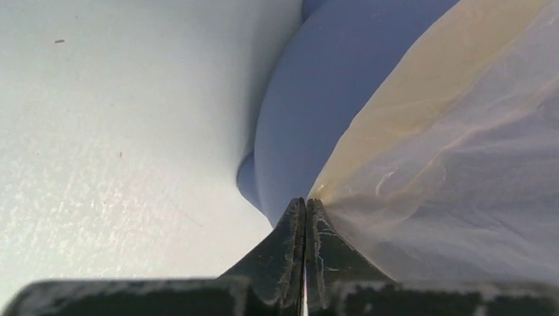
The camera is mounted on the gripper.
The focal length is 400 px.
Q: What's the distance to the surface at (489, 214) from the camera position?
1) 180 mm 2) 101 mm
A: 1
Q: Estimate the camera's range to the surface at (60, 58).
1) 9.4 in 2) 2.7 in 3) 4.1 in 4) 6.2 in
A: 4
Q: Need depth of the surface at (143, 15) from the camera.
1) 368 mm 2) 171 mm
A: 2
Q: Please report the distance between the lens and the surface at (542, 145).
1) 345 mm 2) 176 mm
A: 2
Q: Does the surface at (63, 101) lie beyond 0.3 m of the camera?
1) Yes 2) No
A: 2
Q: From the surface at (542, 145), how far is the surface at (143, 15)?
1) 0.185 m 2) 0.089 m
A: 1
